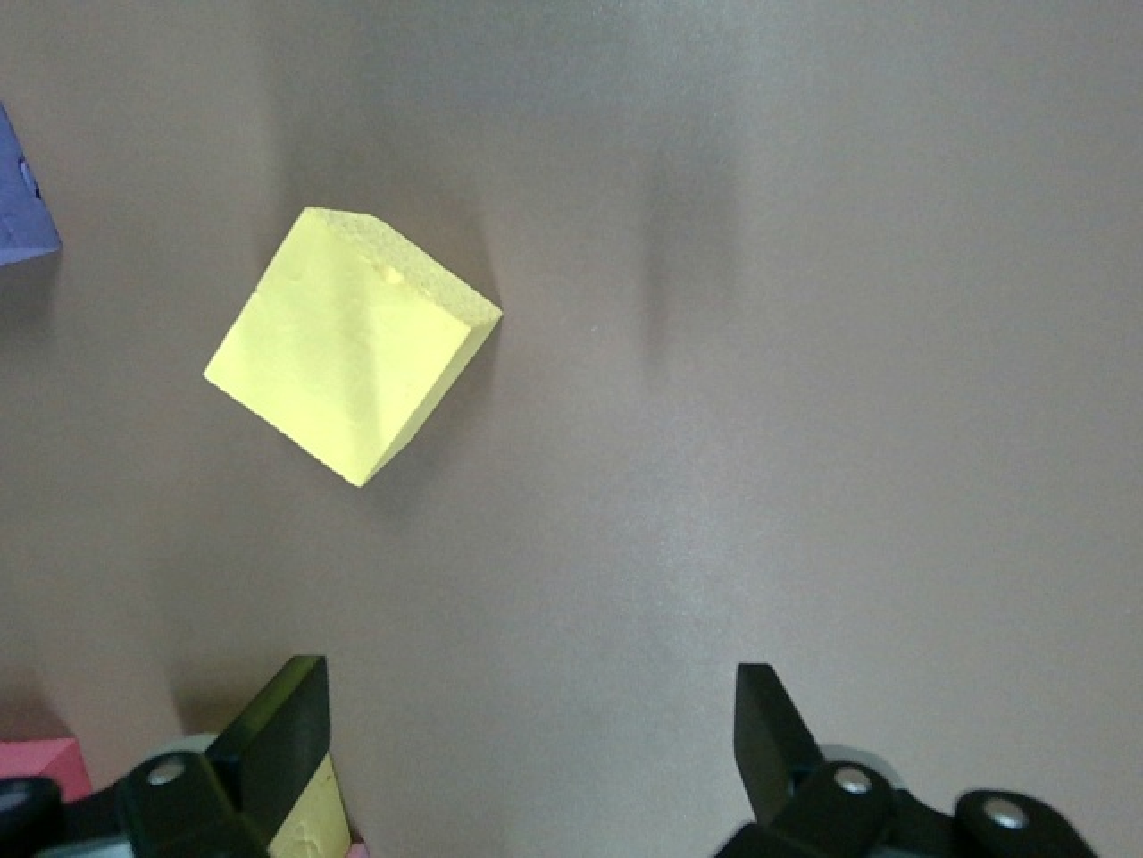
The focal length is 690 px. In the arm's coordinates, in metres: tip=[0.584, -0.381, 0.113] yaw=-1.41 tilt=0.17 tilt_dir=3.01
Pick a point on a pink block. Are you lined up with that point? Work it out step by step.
Pink block: pixel (49, 758)
Where the gripper would land: (565, 517)
Offset right in the image: about -0.237 m
Offset up in the image: about -0.114 m
Image right, in the arm's axes = (cos(yaw), sin(yaw)) = (cos(-1.41), sin(-1.41)) = (0.160, -0.987)
Image up, in the arm's axes = (-sin(yaw), cos(yaw)) = (0.987, 0.160)
Move = offset right * image right + offset up * image up = -0.237 * (0.160, -0.987) + (-0.114) * (0.987, 0.160) = (-0.150, 0.216) m
New position = tip + move = (0.584, -0.381) + (-0.150, 0.216) = (0.434, -0.165) m
Length of the move = sqrt((-0.150)^2 + 0.216^2) = 0.263 m
Lined up (within 0.02 m)? 0.263 >= 0.02, so no
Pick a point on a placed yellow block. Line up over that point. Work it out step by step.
Placed yellow block: pixel (354, 331)
Where the gripper would land: (565, 517)
Offset right in the image: about -0.058 m
Offset up in the image: about 0.081 m
Image right, in the arm's axes = (cos(yaw), sin(yaw)) = (cos(-1.41), sin(-1.41)) = (0.160, -0.987)
Image up, in the arm's axes = (-sin(yaw), cos(yaw)) = (0.987, 0.160)
Move = offset right * image right + offset up * image up = -0.058 * (0.160, -0.987) + 0.081 * (0.987, 0.160) = (0.071, 0.070) m
New position = tip + move = (0.584, -0.381) + (0.071, 0.070) = (0.655, -0.311) m
Length of the move = sqrt(0.071^2 + 0.070^2) = 0.100 m
Lined up to begin with (within 0.02 m)? 0.100 >= 0.02, so no
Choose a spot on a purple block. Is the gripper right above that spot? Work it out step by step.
Purple block: pixel (29, 233)
Where the gripper would land: (565, 517)
Offset right in the image: about -0.193 m
Offset up in the image: about 0.114 m
Image right, in the arm's axes = (cos(yaw), sin(yaw)) = (cos(-1.41), sin(-1.41)) = (0.160, -0.987)
Image up, in the arm's axes = (-sin(yaw), cos(yaw)) = (0.987, 0.160)
Move = offset right * image right + offset up * image up = -0.193 * (0.160, -0.987) + 0.114 * (0.987, 0.160) = (0.082, 0.209) m
New position = tip + move = (0.584, -0.381) + (0.082, 0.209) = (0.666, -0.172) m
Length of the move = sqrt(0.082^2 + 0.209^2) = 0.225 m
Lined up (within 0.02 m)? 0.225 >= 0.02, so no
